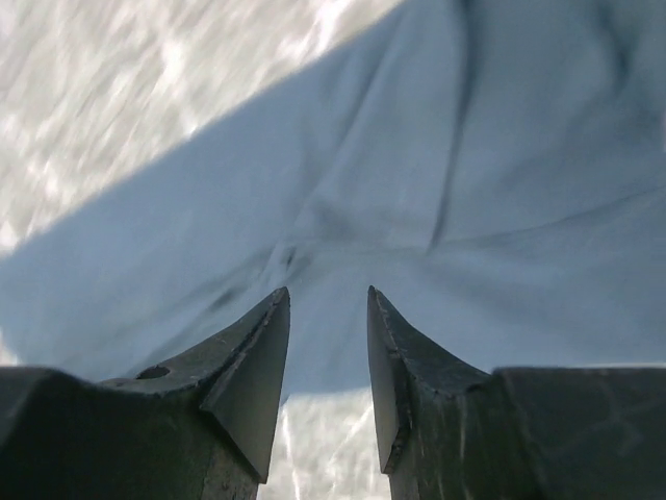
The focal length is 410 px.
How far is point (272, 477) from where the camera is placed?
0.368m

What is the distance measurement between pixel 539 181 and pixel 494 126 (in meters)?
0.040

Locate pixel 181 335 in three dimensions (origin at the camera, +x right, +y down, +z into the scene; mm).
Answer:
(-139, 77, 355)

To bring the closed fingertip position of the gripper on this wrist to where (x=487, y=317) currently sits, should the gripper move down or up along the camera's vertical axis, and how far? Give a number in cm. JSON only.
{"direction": "down", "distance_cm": 2.5}

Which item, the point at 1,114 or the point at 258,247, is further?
the point at 1,114

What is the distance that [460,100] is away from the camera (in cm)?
22.7

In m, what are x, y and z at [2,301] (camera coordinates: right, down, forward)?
(-0.363, 0.057, 0.433)

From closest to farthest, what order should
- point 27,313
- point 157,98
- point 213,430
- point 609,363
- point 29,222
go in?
1. point 213,430
2. point 609,363
3. point 157,98
4. point 29,222
5. point 27,313

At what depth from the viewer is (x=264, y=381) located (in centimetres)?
10.6

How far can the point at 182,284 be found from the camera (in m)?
0.336

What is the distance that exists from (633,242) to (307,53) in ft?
0.710

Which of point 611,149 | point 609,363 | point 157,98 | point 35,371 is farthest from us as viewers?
point 157,98

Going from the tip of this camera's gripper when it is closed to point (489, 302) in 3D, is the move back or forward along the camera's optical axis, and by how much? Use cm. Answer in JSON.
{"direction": "forward", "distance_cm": 10.6}

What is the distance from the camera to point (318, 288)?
0.294 meters

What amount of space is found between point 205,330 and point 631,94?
32.9 cm

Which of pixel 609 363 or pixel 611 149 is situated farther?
pixel 609 363

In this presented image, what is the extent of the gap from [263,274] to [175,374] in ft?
0.768

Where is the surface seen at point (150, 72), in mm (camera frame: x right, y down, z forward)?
(-139, -127, 294)

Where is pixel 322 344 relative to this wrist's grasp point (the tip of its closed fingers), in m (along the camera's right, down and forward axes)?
(-0.009, 0.054, 0.158)

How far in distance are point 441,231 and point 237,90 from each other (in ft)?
0.540

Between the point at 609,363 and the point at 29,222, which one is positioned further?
the point at 29,222

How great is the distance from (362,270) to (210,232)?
0.122 meters

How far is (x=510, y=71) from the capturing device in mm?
216

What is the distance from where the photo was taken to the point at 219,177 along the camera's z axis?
296 mm

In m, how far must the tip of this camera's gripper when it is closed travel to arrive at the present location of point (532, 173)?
0.148

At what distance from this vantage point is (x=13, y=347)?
450 mm

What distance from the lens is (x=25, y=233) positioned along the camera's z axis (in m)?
0.391
